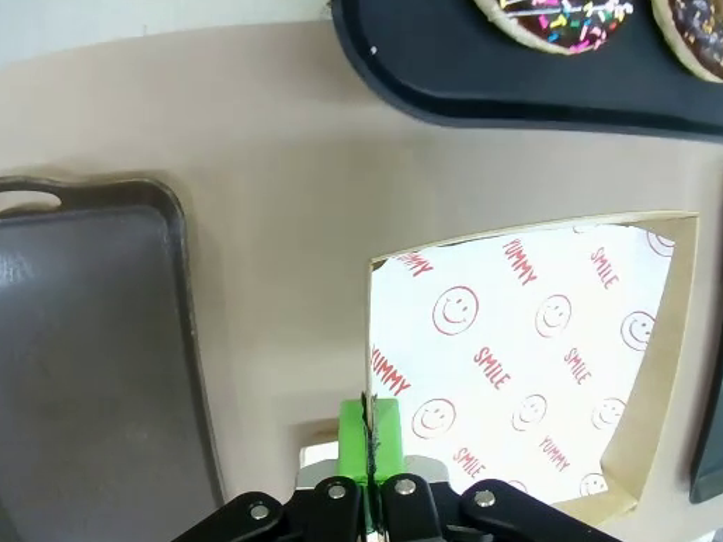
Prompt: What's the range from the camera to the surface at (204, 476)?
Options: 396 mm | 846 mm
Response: 396 mm

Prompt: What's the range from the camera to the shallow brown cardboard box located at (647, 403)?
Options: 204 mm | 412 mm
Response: 204 mm

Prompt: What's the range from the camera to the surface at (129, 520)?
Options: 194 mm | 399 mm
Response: 399 mm

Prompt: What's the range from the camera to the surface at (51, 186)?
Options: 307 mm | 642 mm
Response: 307 mm

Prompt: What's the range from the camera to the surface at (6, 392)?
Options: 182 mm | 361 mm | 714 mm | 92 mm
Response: 361 mm

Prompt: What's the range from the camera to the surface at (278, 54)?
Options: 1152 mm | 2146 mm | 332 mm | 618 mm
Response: 332 mm

